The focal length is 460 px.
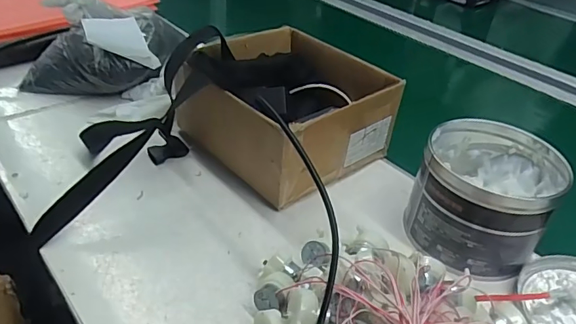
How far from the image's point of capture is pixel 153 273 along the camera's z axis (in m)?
0.414

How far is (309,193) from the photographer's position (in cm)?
50.5

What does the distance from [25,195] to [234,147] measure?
0.222 meters

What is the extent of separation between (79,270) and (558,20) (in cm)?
145.9

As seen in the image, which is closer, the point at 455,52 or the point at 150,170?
the point at 150,170

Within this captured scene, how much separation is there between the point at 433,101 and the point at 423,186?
0.958 meters

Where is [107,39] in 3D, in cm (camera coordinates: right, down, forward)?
(-23.9, -16.2, 60.8)

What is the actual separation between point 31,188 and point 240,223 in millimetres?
227

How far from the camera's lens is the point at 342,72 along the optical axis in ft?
1.898

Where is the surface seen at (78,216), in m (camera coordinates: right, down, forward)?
(-0.207, 0.053, 0.455)

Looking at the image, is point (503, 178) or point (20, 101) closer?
point (503, 178)

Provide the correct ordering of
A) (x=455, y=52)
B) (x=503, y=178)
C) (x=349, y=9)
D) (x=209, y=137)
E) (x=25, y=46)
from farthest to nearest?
(x=349, y=9) → (x=455, y=52) → (x=25, y=46) → (x=209, y=137) → (x=503, y=178)

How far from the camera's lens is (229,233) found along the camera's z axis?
0.460 metres

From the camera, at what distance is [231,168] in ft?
1.738

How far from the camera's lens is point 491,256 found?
1.429ft

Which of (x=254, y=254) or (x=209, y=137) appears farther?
(x=209, y=137)

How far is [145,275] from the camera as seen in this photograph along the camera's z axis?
411 millimetres

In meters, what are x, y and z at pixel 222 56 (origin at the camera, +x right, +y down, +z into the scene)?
(-0.081, -0.129, 0.565)

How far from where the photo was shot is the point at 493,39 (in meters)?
1.568

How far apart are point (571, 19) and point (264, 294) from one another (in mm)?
1379

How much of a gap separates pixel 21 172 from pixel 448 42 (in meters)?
0.787

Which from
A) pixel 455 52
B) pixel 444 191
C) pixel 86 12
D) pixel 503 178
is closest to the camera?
pixel 444 191

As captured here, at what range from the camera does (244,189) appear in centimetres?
51.2
